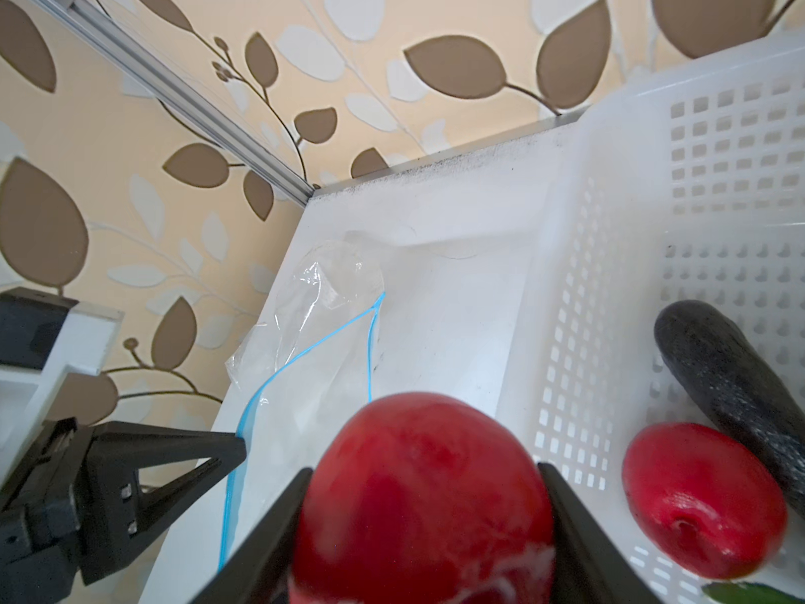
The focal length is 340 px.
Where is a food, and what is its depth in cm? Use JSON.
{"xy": [427, 517], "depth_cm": 6.5}
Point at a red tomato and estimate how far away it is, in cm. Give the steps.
Position in the image: (706, 502)
Edges: (656, 544), (748, 451)
Span in pixels = √((748 − 656)² + (544 − 451)²) = 131 px
True span ≈ 5.8 cm
Depth = focal length × true span / span in pixels = 340 × 5.8 / 131 = 15.1 cm
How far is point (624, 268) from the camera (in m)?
0.233
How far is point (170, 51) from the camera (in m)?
0.486
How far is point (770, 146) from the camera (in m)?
0.190
